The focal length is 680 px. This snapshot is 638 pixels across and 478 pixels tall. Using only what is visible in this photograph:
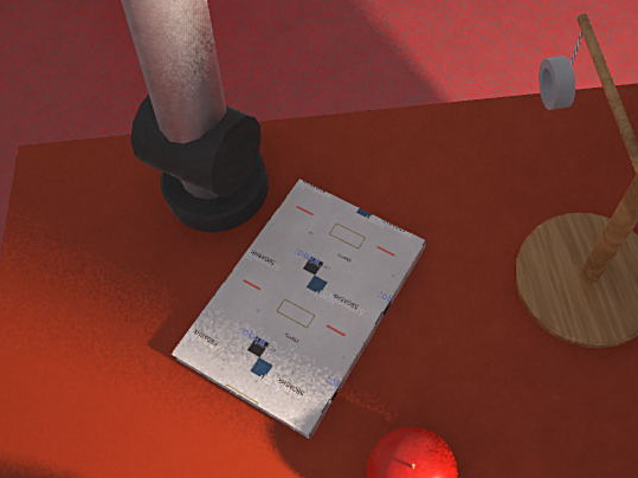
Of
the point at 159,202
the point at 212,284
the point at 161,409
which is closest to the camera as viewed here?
the point at 161,409

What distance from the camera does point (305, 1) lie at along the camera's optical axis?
187.9 centimetres

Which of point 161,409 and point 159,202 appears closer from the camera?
point 161,409

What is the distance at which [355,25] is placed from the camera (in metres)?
1.823

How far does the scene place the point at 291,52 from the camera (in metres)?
1.796

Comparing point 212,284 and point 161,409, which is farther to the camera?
point 212,284

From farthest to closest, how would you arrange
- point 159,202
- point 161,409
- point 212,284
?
1. point 159,202
2. point 212,284
3. point 161,409

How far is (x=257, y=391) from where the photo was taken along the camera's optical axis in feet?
2.168

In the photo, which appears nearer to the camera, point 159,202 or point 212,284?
point 212,284

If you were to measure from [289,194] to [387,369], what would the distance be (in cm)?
22.4

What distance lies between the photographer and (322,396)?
0.652m

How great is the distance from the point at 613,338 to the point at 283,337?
1.081ft

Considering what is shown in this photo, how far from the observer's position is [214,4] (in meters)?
1.902

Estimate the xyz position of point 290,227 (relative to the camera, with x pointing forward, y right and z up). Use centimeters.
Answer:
(74.1, -3.0, 1.2)

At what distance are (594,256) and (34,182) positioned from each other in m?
0.630

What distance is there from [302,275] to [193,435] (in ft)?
0.622

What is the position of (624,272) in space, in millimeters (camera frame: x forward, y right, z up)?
(683, 318, -35)

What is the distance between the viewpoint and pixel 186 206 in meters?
0.746

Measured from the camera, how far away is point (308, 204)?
75.3 cm

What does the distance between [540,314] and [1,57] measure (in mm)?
1695

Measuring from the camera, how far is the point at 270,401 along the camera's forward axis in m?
0.655

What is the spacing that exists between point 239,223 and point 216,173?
10.2cm

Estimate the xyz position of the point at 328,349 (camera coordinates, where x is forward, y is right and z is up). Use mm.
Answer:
(673, 10, -110)
